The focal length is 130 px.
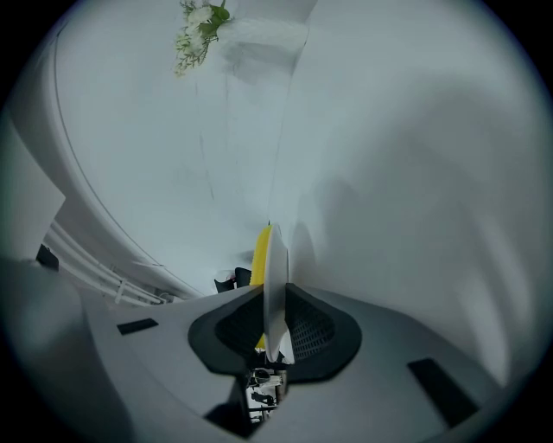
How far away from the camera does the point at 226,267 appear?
1.437 metres

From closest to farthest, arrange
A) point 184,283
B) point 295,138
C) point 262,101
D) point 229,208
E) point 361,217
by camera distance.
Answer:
1. point 361,217
2. point 295,138
3. point 262,101
4. point 229,208
5. point 184,283

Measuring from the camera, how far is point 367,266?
0.066 meters

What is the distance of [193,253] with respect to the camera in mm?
1181

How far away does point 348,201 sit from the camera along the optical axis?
0.088 metres

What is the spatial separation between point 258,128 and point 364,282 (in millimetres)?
547

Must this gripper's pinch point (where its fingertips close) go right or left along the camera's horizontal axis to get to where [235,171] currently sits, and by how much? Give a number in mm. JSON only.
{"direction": "left", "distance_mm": 182}

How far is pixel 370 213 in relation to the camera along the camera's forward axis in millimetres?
67

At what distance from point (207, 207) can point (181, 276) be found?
6.044 ft

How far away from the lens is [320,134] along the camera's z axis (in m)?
0.136

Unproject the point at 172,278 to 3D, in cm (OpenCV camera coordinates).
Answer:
(-182.9, 101.4, 183.9)

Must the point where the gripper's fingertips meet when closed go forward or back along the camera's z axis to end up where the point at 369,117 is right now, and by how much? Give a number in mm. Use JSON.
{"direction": "back", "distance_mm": 46}

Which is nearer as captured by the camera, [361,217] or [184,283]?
[361,217]

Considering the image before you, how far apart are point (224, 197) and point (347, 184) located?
2.264 feet

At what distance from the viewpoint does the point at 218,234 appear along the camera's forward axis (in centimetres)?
94.0

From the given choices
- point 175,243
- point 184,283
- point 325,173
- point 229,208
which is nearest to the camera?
point 325,173

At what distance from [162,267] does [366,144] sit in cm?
234.9

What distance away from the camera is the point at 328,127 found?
0.376ft

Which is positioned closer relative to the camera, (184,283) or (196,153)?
(196,153)

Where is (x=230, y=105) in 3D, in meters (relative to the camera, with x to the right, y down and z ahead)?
(-0.163, -0.407, 0.363)

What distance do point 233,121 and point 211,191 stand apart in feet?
1.226

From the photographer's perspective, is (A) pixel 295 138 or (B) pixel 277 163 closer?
(A) pixel 295 138

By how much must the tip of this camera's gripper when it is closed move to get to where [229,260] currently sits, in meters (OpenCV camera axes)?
(-0.473, 0.351, 1.162)

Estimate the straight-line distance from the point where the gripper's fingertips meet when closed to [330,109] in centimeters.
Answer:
18.3

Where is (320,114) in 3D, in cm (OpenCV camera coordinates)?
(5.5, -13.3, 13.4)

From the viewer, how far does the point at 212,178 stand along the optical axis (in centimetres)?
59.1

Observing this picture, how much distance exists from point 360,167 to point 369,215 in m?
0.032
